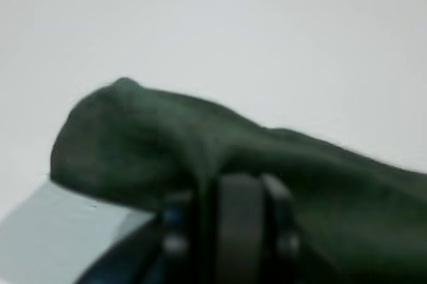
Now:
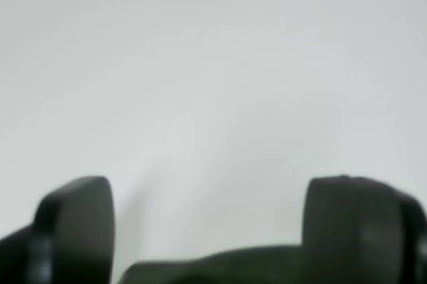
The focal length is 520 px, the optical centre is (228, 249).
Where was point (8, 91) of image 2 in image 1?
out of view
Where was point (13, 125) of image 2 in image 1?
out of view
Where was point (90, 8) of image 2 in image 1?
out of view
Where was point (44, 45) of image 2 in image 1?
out of view
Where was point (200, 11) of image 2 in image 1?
[21, 144]
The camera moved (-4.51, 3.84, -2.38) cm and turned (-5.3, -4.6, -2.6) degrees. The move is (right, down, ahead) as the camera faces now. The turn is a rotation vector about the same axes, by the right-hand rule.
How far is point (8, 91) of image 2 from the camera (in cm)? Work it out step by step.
Same point in image 1: out of view, so can't triangulate
Estimated depth ≈ 17.8 cm
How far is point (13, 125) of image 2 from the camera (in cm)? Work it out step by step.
Same point in image 1: out of view, so can't triangulate
Estimated depth ≈ 17.6 cm
